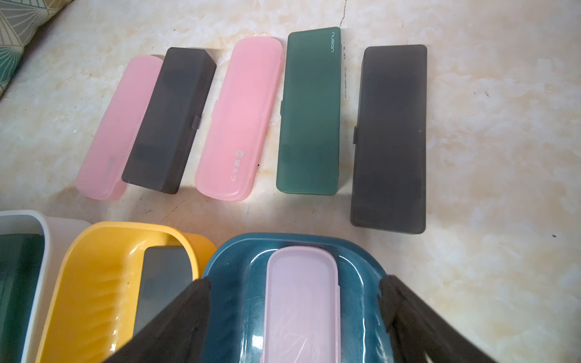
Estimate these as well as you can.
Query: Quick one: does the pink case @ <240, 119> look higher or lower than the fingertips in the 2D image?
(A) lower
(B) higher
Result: (B) higher
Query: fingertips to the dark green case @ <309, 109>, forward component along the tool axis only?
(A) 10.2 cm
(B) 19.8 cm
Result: (B) 19.8 cm
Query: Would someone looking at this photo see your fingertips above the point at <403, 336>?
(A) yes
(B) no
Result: (A) yes
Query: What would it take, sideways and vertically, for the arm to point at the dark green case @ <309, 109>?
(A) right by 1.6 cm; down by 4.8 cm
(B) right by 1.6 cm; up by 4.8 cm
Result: (B) right by 1.6 cm; up by 4.8 cm
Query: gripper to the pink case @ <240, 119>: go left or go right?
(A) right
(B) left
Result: (B) left
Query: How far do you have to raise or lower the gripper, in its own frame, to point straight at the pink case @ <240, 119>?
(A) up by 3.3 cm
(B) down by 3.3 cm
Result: (A) up by 3.3 cm
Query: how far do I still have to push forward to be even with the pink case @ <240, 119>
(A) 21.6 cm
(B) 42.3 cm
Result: (A) 21.6 cm
